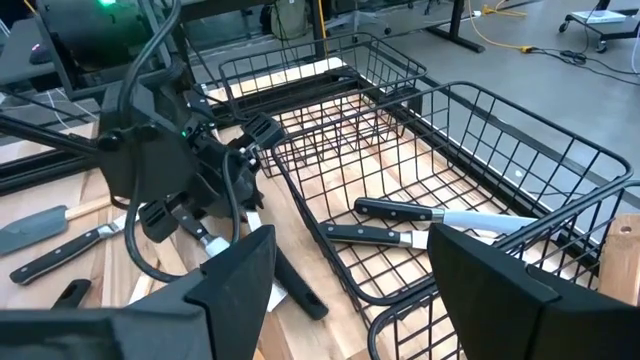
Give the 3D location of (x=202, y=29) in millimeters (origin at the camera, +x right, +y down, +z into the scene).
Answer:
(-1291, -1574, 3361)

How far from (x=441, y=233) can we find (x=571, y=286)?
0.116 feet

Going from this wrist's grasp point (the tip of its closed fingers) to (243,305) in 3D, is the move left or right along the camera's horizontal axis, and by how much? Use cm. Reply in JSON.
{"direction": "left", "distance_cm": 3.0}

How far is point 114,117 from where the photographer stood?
0.687 ft

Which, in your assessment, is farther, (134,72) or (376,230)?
(376,230)

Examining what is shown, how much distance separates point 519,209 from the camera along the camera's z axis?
16.15 inches

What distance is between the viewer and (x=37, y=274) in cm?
39.0

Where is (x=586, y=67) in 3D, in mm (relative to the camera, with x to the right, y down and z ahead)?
(2041, -883, 2514)

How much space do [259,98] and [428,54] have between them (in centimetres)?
267.7

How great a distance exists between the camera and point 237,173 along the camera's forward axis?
12.21 inches

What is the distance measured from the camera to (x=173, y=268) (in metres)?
0.389

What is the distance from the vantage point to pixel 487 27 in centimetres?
328.7

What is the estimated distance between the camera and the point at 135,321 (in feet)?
0.126

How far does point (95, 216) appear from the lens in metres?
0.468

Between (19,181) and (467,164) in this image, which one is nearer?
(467,164)

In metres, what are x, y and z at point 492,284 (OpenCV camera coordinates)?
(0.037, 0.023, 0.072)

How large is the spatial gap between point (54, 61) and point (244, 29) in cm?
366.6

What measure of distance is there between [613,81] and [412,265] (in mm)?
2910

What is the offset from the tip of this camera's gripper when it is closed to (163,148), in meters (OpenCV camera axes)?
(-0.127, -0.041, 0.122)

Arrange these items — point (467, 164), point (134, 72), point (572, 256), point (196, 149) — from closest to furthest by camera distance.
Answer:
point (134, 72) → point (196, 149) → point (572, 256) → point (467, 164)

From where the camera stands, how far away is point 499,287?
7.0cm

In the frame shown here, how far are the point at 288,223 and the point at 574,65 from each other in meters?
3.102

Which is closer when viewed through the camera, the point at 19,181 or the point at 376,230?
the point at 376,230

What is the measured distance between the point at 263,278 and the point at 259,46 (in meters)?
3.602

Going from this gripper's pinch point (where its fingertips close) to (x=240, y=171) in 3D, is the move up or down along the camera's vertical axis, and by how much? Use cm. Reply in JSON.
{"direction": "up", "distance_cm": 2.7}

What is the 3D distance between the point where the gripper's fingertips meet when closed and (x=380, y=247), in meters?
0.292

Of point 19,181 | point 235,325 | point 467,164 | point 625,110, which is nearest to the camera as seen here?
point 235,325
